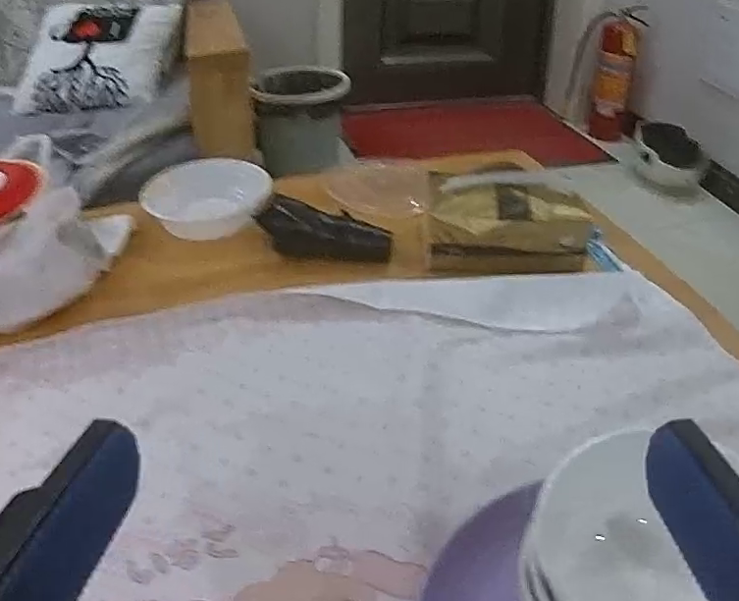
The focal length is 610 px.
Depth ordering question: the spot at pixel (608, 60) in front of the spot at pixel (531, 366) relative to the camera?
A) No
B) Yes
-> A) No
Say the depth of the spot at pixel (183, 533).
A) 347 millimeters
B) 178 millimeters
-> A) 347 millimeters
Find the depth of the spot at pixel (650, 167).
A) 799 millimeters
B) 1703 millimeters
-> B) 1703 millimeters
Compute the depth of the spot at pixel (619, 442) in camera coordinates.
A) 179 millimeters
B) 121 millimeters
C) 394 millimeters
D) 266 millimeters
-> D) 266 millimeters
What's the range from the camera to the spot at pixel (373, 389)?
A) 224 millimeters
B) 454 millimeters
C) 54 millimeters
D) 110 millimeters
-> B) 454 millimeters
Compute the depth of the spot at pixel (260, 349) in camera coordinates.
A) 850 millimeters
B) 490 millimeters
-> B) 490 millimeters
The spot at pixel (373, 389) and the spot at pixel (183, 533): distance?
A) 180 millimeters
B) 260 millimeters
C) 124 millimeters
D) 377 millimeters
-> A) 180 millimeters
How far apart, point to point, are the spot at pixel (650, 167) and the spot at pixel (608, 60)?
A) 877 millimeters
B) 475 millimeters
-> B) 475 millimeters
